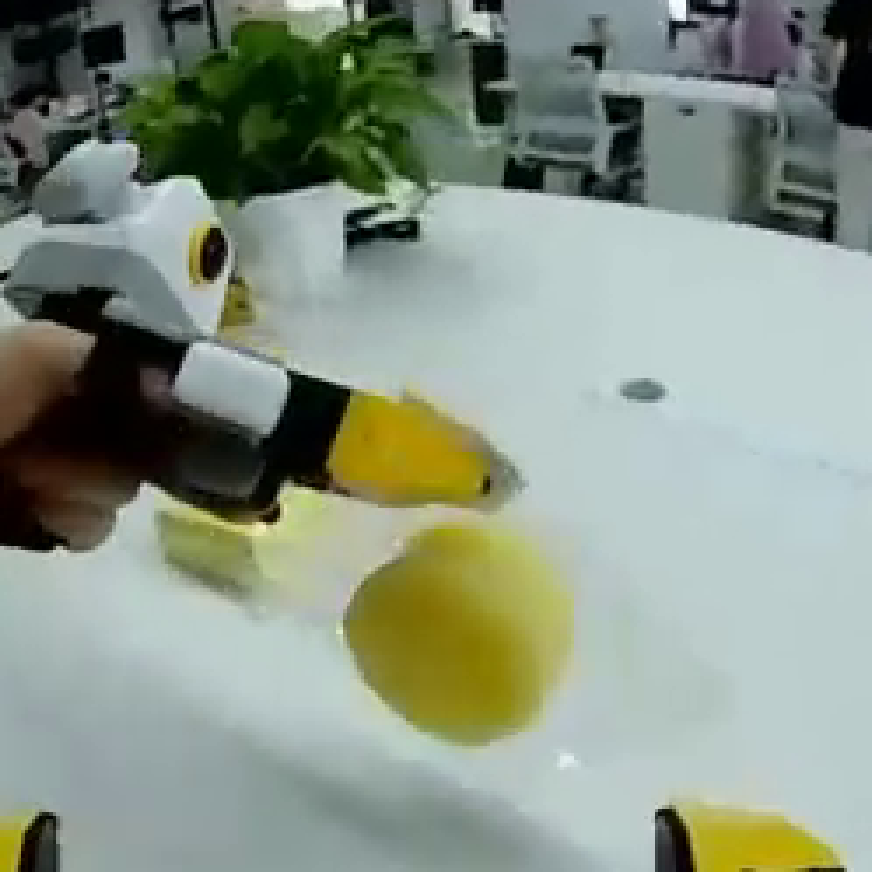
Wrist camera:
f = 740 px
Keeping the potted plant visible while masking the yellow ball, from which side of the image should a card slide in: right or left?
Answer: Right.
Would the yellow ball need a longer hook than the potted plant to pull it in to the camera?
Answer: No.
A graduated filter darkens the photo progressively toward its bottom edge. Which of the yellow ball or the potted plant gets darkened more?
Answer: The yellow ball.
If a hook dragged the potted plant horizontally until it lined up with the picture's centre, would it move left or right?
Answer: Right.
